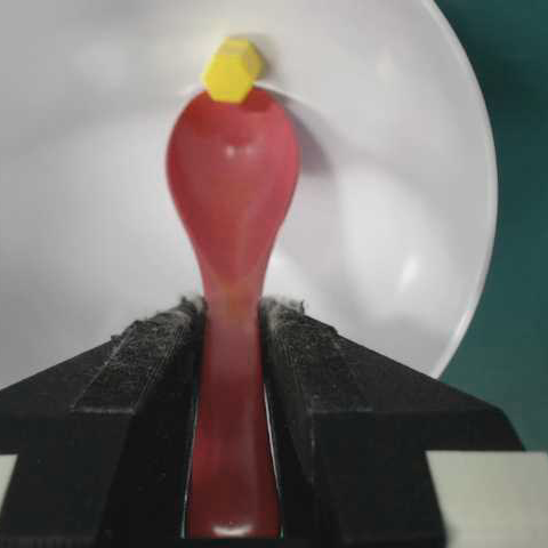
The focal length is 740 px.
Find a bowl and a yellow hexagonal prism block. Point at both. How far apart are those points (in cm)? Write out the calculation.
Bowl: pixel (21, 228), depth ≈ 22.7 cm
Yellow hexagonal prism block: pixel (233, 67), depth ≈ 20.5 cm
Offset across the image ≈ 7.8 cm
Depth offset = 22.7 − 20.5 = 2.2 cm
Straight-line distance = √(offset across the image² + depth offset²) = √(7.8² + 2.2²) = 8.1 cm
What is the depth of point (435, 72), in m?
0.184
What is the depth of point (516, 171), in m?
0.243
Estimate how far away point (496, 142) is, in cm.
24.2
